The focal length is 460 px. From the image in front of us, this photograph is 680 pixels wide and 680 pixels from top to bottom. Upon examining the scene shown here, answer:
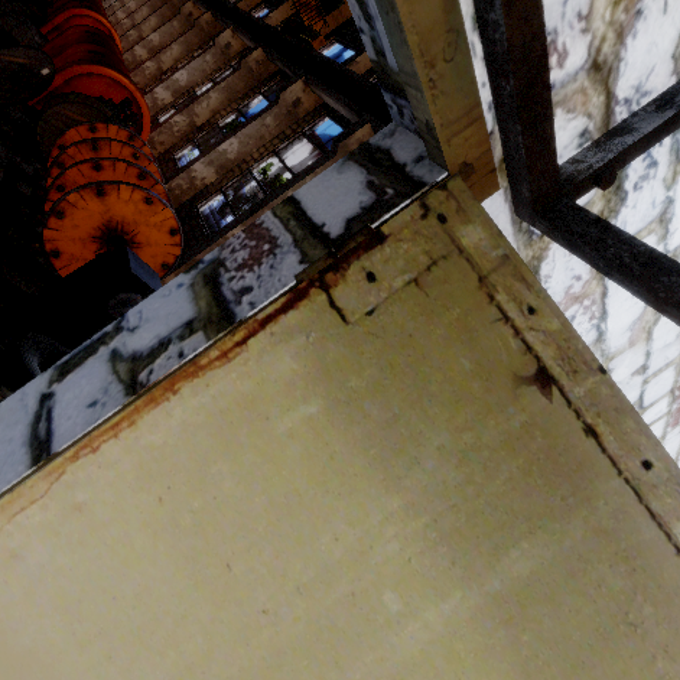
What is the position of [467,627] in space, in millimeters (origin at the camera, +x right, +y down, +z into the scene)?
(258, 580, 999)

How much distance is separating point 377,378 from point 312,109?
605 inches

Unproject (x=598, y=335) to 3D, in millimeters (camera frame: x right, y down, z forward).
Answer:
(1049, -26, 1892)

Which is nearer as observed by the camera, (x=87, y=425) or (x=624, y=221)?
(x=87, y=425)

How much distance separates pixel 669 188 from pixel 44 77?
37.6ft

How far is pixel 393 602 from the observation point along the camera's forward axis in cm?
100

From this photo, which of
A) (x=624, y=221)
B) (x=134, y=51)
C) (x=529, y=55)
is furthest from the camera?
(x=134, y=51)

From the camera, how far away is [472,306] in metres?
0.98

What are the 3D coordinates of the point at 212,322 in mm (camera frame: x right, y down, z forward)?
(-299, -45, 1082)

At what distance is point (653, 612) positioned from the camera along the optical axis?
3.22ft

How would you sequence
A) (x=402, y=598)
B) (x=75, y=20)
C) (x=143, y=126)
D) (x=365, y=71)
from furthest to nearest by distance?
(x=75, y=20) → (x=365, y=71) → (x=143, y=126) → (x=402, y=598)

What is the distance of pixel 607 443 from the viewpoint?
38.3 inches

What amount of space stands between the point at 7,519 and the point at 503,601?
3.50ft

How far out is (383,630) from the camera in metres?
1.01

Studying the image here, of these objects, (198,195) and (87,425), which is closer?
(87,425)

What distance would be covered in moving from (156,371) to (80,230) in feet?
22.1

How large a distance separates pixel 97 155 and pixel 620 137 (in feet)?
28.1

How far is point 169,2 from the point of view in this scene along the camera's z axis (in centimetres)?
2820

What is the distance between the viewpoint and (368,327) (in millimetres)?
987

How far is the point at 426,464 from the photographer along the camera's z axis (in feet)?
3.25

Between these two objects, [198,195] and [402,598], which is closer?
[402,598]

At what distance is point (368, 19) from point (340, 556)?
1.13 m

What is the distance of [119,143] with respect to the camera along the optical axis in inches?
301
